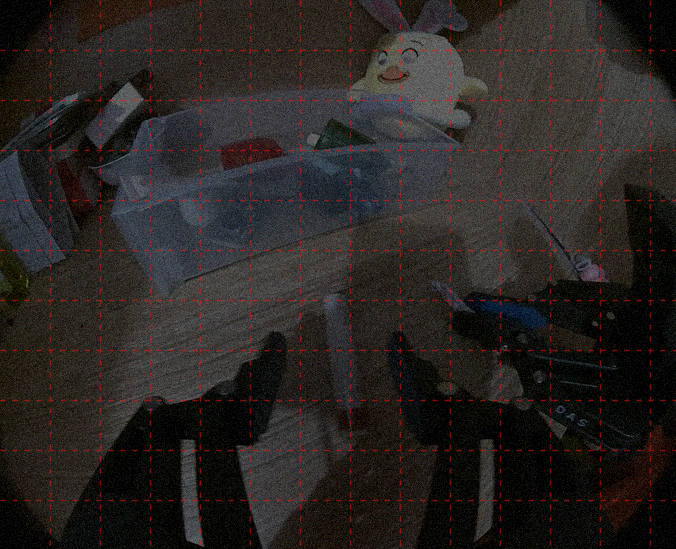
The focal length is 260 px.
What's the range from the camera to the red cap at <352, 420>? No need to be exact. 11 cm
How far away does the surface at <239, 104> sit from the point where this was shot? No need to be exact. 21 cm
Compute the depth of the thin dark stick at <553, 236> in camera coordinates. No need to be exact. 26 cm
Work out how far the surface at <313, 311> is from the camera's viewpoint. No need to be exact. 16 cm
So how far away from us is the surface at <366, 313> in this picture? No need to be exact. 17 cm
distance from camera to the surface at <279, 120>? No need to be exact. 25 cm
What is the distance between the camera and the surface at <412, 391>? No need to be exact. 8 cm
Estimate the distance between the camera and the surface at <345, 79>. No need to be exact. 33 cm
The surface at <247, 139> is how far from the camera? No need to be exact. 25 cm
